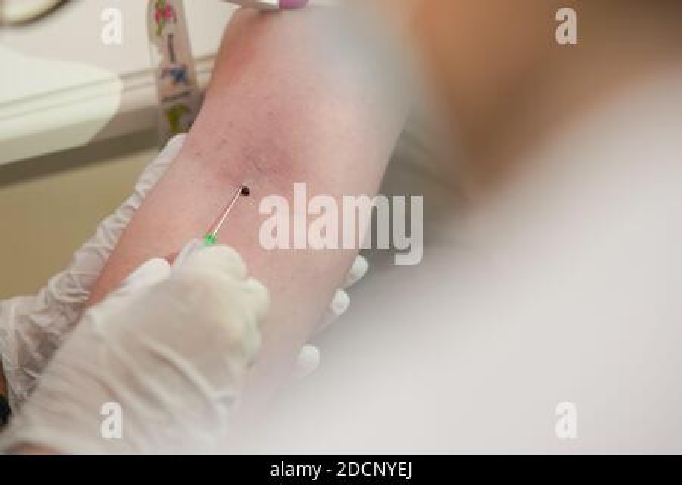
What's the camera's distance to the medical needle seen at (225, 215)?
Around 575 mm

